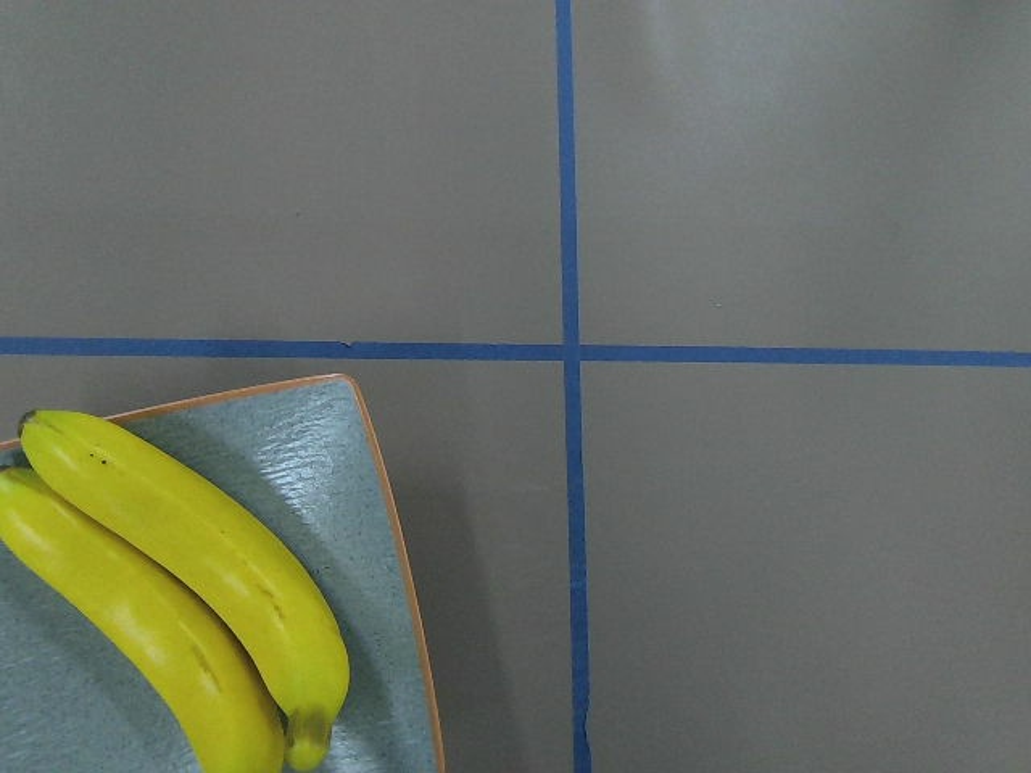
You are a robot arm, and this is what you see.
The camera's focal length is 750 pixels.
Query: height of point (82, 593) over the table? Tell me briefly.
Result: Relative to the table, the height of point (82, 593) is 7.3 cm.
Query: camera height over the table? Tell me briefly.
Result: The camera is 44.5 cm above the table.
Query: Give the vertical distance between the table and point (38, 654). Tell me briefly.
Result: Measured up from the table, point (38, 654) is at 4.6 cm.
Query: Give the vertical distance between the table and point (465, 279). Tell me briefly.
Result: Measured up from the table, point (465, 279) is at 0.0 cm.
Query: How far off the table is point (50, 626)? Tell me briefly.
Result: Point (50, 626) is 4.5 cm above the table.
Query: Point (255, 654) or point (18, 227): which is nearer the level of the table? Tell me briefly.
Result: The one that's lower is point (18, 227).
